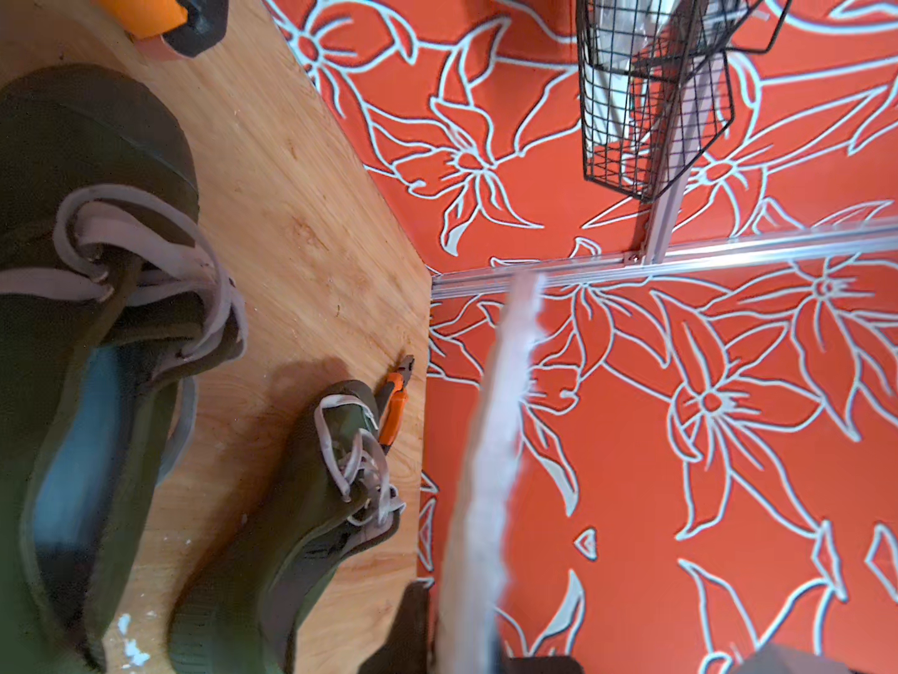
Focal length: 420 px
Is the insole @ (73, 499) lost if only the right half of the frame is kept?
yes
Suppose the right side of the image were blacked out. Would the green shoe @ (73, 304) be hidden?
no
